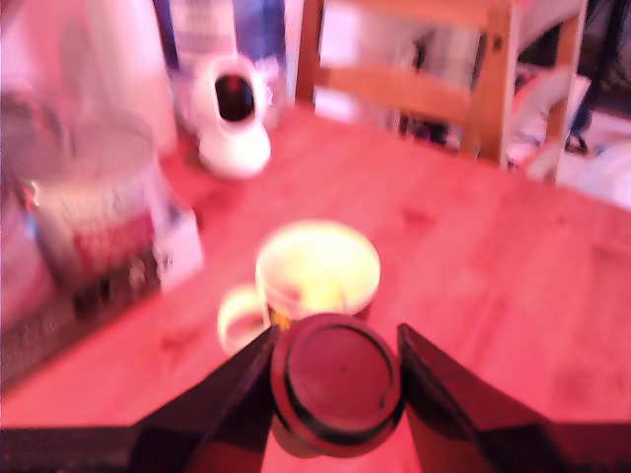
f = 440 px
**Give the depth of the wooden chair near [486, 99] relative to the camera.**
Around 0.565 m.

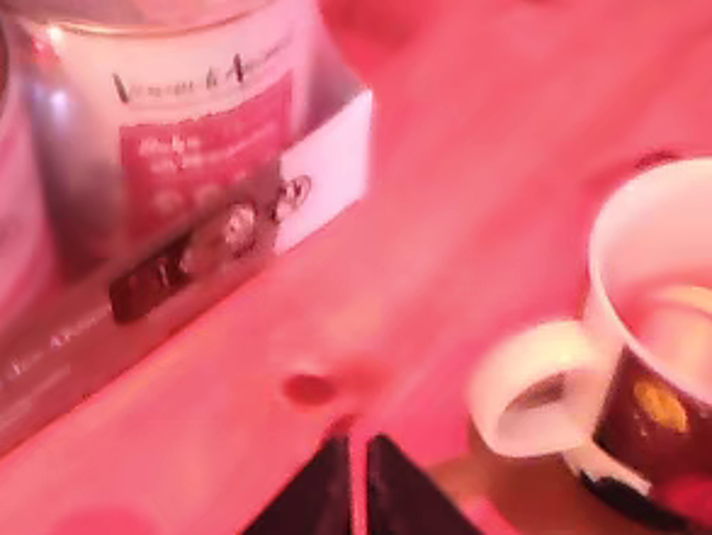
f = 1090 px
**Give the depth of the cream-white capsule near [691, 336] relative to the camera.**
Around 0.318 m.

